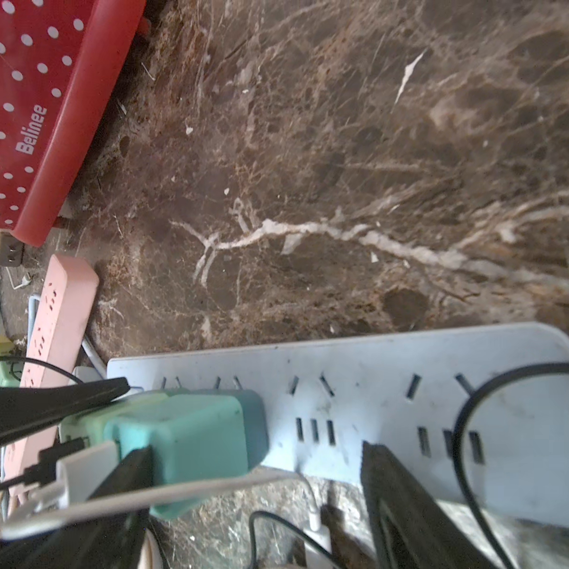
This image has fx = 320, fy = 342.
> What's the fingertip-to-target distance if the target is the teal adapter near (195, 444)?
I estimate 2.3cm.
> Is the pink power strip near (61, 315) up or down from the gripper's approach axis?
To aim directly at the pink power strip near (61, 315), the end effector must shift, in its own frame, down.
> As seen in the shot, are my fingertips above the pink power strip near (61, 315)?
No.
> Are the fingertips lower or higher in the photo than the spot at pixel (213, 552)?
In the photo, the fingertips appear higher than the spot at pixel (213, 552).
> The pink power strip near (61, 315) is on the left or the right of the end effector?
I'm going with left.
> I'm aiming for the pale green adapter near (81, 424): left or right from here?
Left, as far as I can tell.
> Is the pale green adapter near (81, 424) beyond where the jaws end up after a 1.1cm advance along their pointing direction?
yes
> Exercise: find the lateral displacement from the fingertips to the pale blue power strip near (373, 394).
3.6cm to the right, roughly.
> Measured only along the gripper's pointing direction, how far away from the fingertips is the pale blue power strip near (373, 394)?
The pale blue power strip near (373, 394) is 1.3cm ahead.
